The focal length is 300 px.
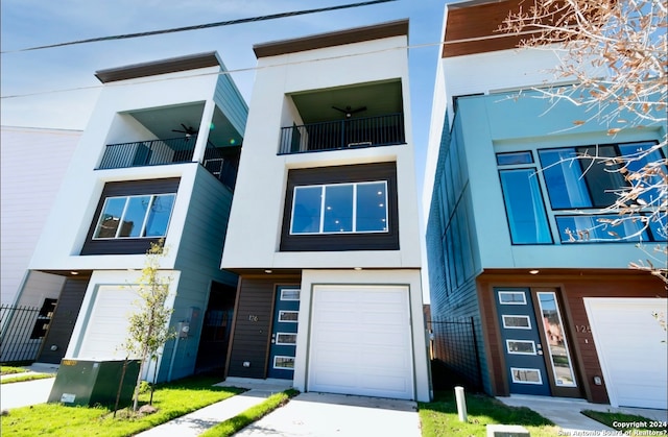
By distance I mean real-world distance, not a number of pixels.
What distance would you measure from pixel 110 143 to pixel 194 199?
175 inches

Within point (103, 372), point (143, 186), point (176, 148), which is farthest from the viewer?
point (176, 148)

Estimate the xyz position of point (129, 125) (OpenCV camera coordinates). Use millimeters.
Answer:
(-7909, -3600, 11562)

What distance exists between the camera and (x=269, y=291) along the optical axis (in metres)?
8.77

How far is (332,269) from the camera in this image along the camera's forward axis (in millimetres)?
7797

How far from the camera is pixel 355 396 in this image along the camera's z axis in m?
6.68

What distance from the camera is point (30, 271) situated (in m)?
10.7

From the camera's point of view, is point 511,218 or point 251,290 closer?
point 511,218

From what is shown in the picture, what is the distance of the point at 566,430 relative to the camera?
183 inches

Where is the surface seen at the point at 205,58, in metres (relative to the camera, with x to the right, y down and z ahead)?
(-4.65, -5.77, 10.77)

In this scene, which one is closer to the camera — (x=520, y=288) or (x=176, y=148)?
(x=520, y=288)

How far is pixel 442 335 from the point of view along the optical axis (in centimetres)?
1267

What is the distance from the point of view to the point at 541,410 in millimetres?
5809

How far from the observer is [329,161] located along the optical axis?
344 inches

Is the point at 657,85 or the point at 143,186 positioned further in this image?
the point at 143,186

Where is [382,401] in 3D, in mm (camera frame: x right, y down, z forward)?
(1044, 3929, 6418)

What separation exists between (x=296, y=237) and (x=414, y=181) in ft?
11.5

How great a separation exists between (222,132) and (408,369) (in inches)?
430

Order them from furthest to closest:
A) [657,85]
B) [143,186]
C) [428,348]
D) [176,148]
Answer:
[176,148] > [143,186] > [428,348] > [657,85]

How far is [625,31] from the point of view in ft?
9.05

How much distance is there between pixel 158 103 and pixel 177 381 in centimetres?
920

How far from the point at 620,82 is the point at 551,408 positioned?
6.32 meters

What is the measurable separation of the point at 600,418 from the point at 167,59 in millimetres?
15331
